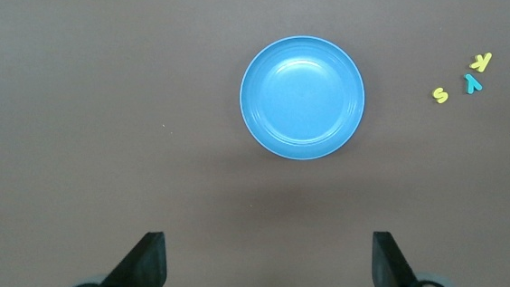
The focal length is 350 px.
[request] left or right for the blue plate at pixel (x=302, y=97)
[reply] Right
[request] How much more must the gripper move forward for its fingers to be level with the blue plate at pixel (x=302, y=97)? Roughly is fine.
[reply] Approximately 0.41 meters
